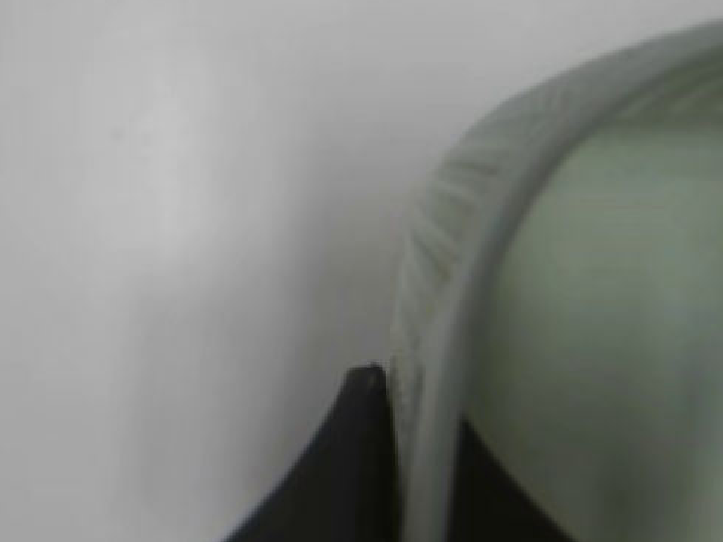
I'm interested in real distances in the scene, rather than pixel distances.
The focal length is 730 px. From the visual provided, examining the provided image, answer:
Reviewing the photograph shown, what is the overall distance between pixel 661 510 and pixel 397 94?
5.19 inches

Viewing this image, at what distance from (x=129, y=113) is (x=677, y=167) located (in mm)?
145

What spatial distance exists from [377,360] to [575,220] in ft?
0.232

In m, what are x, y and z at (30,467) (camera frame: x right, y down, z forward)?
(-0.091, 0.054, 0.208)

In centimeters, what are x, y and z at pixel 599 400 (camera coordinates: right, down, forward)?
(6.0, 3.3, 18.5)

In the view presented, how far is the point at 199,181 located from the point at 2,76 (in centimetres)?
5.7

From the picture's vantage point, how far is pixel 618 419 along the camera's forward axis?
0.187m

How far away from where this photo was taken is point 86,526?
0.695ft

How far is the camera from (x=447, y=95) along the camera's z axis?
0.207m

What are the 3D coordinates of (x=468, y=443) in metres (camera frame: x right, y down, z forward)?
(0.014, 0.022, 0.093)

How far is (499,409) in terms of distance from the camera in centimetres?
18.2

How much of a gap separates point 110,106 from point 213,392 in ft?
0.276

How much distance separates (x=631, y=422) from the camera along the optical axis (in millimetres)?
187

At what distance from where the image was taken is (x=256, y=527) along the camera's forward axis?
77 mm

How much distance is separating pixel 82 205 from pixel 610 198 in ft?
0.458

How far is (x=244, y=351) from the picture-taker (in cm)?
21.0

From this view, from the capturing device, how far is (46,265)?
202mm

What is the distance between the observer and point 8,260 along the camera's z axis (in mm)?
200
